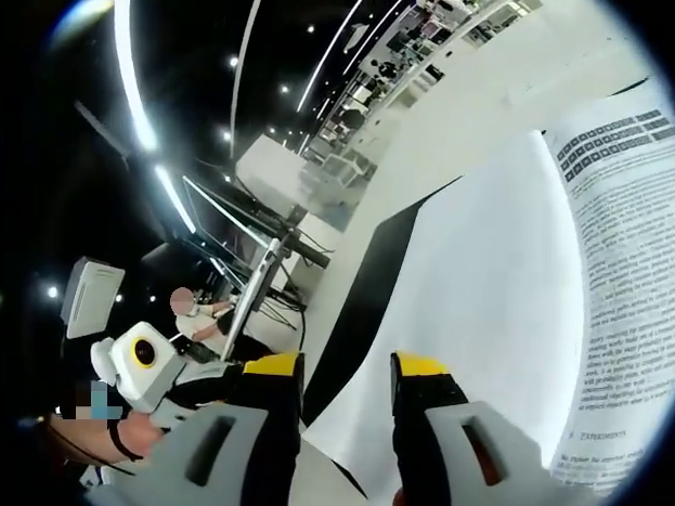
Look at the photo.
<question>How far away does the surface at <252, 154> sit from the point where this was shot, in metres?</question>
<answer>4.197 metres</answer>
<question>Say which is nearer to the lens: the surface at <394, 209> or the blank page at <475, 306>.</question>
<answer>the blank page at <475, 306></answer>
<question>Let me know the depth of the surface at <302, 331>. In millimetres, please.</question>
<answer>425 millimetres</answer>
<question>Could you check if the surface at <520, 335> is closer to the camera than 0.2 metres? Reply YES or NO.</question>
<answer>YES</answer>
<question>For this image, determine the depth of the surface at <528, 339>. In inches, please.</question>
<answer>3.2 inches</answer>
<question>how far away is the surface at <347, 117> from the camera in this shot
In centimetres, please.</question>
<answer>413.8 centimetres</answer>
